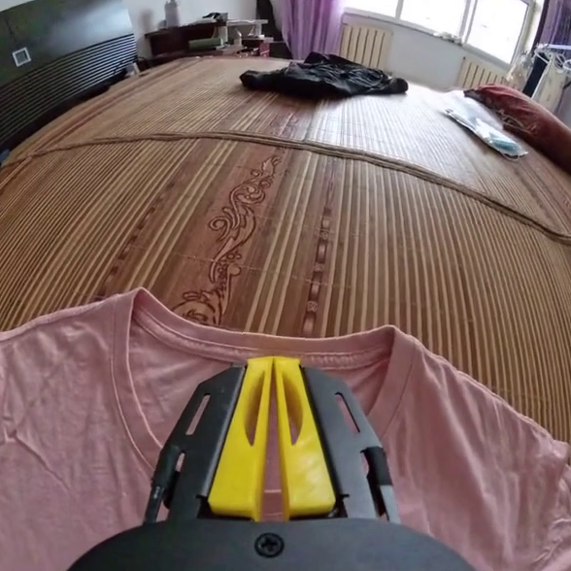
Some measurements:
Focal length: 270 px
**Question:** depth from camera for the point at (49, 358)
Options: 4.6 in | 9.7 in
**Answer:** 9.7 in

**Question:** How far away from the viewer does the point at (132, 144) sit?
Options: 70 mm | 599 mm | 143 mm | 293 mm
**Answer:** 599 mm

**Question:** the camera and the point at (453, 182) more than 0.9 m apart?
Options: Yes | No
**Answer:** No

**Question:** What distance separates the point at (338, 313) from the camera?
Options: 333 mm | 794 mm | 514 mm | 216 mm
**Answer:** 333 mm

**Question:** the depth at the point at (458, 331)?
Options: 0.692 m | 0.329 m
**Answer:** 0.329 m

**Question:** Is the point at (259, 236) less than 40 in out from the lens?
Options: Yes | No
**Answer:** Yes

